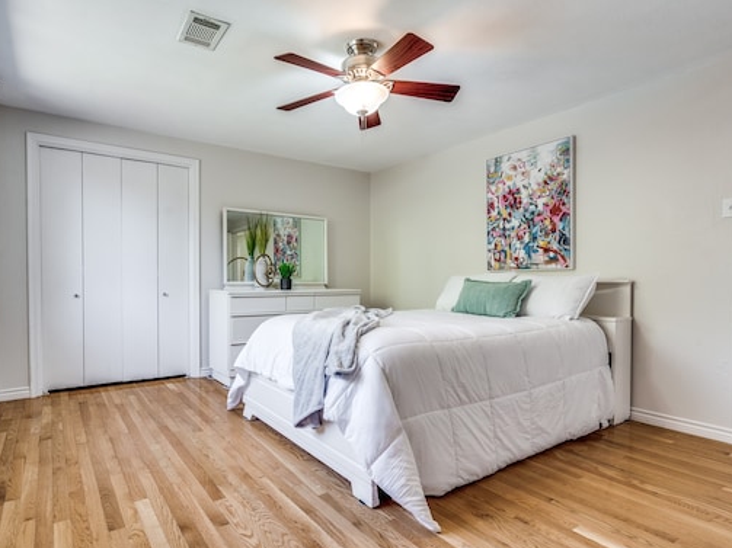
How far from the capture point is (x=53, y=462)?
2.08 m

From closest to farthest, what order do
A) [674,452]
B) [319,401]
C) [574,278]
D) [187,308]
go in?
[319,401] < [674,452] < [574,278] < [187,308]

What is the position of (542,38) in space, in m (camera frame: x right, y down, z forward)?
(0.95, -1.29, 2.44)

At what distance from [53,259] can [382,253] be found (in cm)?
337

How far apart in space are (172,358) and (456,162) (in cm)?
336

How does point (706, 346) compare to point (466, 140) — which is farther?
point (466, 140)

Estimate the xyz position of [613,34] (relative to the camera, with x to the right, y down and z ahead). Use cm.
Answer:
(132, -129, 243)

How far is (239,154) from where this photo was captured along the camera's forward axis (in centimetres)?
430

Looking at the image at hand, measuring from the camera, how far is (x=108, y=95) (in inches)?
117

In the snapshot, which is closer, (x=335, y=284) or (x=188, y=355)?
(x=188, y=355)

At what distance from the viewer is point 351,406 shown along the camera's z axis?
1.88 meters

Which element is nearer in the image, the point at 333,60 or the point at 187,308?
the point at 333,60

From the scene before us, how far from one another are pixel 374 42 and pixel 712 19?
67.6 inches

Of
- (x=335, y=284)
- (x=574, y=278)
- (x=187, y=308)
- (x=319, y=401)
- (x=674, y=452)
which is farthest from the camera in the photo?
(x=335, y=284)

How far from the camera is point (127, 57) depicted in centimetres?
247

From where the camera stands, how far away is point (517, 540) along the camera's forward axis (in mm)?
1622

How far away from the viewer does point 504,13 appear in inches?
86.3

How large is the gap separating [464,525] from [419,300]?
10.1 feet

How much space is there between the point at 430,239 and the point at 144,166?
2.89 metres

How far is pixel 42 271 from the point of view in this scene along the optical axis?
328 cm

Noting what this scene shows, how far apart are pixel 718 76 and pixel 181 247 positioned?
13.8 feet

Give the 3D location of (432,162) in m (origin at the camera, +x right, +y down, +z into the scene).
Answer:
(0.68, -1.17, 4.54)

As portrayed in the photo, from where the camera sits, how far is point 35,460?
211 cm
